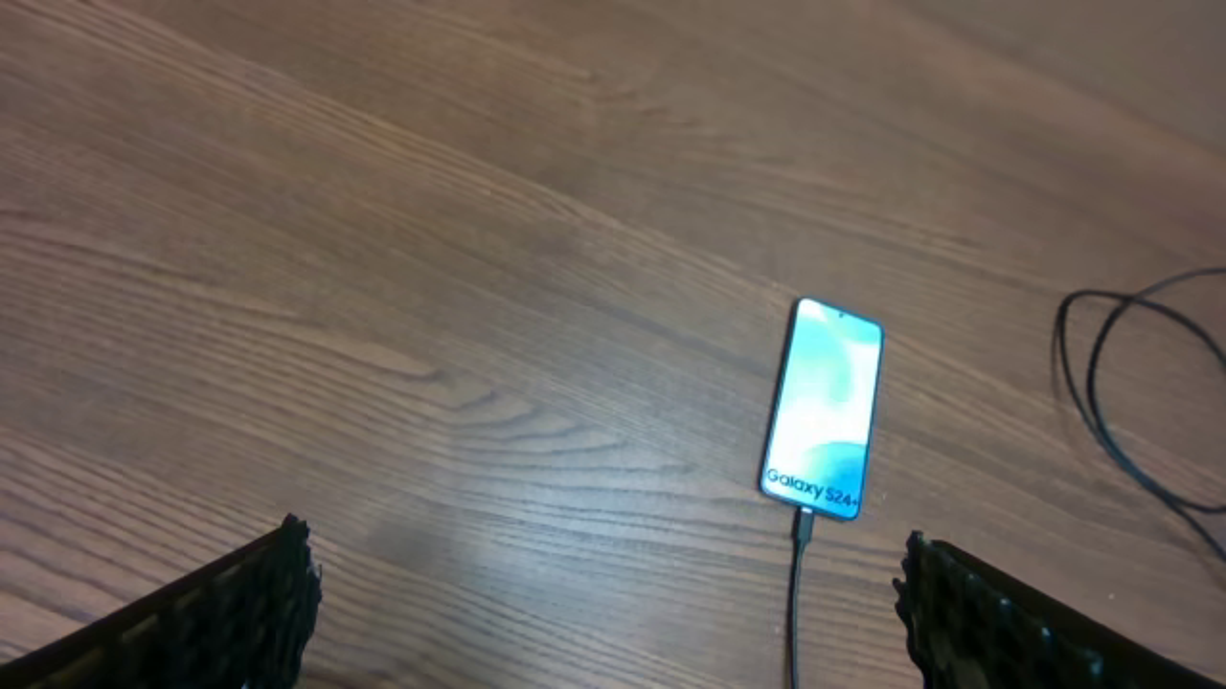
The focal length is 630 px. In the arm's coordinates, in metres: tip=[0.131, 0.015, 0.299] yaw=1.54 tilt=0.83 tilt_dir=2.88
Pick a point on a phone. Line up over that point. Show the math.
Phone: at (815, 462)
Where the gripper would land: (484, 566)
Gap right in the image ~ 0.223 m
Gap up in the image ~ 0.074 m
Image right, in the arm's axes = (cos(yaw), sin(yaw)) = (cos(1.54), sin(1.54)) = (0.031, 1.000)
Image up, in the arm's axes = (-sin(yaw), cos(yaw)) = (-1.000, 0.031)
Move = gap right * image right + gap up * image up = 0.223 * (0.031, 1.000) + 0.074 * (-1.000, 0.031) = (-0.067, 0.225) m
Target = tip + move = (0.131, 0.015) + (-0.067, 0.225) = (0.064, 0.240) m
Length of the move = sqrt((-0.067)**2 + 0.225**2) = 0.235 m
Lined up before the move (within 0.02 m)? 0.235 >= 0.02, so no
